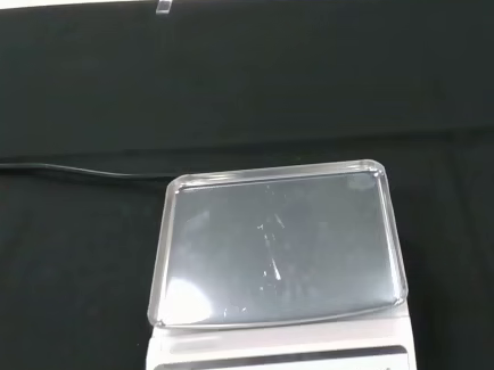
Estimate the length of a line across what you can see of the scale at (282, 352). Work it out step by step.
Real size ≈ 18.0 cm
Edges: (154, 328), (406, 307)
Size in pixels = √((406 - 154)² + (328 - 307)²) = 253 px
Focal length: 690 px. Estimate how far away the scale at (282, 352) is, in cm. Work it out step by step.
Depth = focal length × real size / size in pixels = 690 × 18.0 / 253 = 49.1 cm
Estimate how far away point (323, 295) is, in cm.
50.9
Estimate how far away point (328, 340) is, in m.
0.493
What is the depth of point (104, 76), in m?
0.838
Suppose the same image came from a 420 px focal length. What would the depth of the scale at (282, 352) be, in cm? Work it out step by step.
Depth = focal length × real size / size in pixels = 420 × 18.0 / 253 = 29.9 cm
